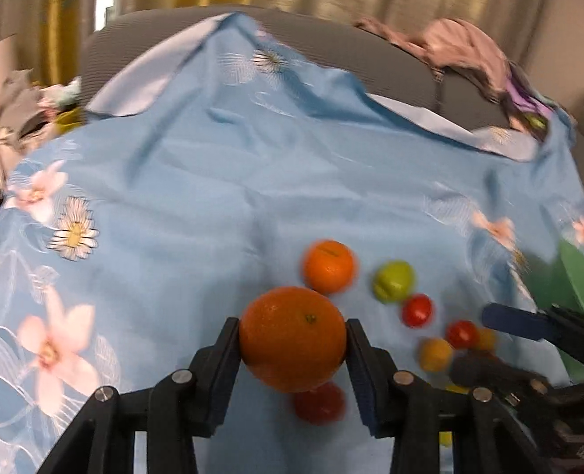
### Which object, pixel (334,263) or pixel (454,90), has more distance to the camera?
Pixel (454,90).

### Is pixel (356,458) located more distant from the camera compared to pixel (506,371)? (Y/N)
Y.

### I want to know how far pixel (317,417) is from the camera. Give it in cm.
Approximately 12.3 cm.

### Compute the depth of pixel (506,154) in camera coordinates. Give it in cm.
Approximately 49.8 cm.

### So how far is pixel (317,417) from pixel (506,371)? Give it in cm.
Approximately 10.0 cm.

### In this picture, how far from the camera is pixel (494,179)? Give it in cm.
Approximately 41.5 cm.

